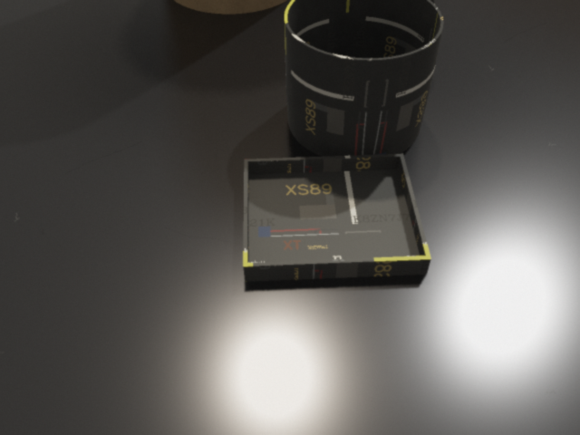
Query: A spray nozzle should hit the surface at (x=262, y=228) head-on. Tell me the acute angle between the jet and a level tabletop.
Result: ~90°
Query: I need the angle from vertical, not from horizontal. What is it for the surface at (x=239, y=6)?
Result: ~5°
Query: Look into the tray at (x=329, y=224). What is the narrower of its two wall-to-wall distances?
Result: ~6 cm
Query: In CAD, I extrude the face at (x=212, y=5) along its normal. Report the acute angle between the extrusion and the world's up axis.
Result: ~85°
